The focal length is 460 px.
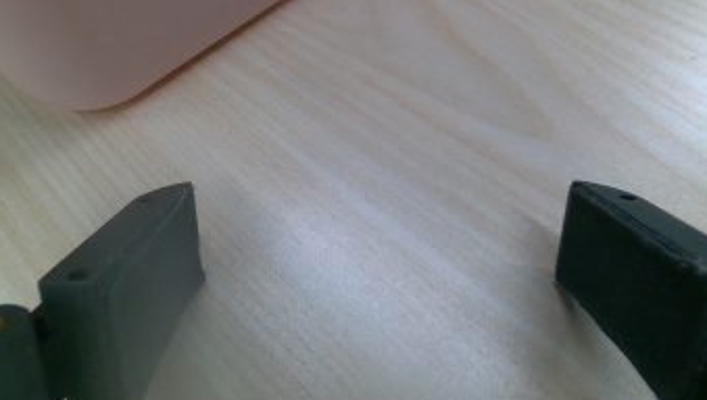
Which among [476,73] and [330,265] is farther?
[476,73]

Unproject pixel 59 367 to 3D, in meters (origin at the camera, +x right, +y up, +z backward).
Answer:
(-0.040, -0.023, -0.060)

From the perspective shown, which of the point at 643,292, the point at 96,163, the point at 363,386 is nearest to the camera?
the point at 643,292

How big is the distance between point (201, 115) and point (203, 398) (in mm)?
73

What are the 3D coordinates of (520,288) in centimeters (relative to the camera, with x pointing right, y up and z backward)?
(3.8, -2.0, -10.5)

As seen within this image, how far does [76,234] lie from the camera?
108 millimetres

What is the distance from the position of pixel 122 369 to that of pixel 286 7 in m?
0.118

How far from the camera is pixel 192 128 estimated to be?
0.123 meters

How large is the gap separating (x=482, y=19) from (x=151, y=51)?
0.099 m

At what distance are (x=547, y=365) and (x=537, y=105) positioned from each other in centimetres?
6.9

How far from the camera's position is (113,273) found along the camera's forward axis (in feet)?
0.201

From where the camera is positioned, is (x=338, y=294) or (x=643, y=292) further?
(x=338, y=294)

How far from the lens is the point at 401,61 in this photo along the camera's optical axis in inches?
5.29

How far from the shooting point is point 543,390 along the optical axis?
95 millimetres

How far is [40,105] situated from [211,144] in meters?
0.052

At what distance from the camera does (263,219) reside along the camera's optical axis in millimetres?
111

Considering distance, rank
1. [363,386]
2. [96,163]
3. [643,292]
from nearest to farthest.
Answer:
[643,292] → [363,386] → [96,163]

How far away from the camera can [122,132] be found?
121 mm

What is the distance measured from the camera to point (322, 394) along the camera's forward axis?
3.71 inches

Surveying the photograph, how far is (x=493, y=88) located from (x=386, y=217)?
5.2 centimetres

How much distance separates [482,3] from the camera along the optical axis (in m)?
0.146

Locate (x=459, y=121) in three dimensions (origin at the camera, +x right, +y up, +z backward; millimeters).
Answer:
(29, 22, -125)
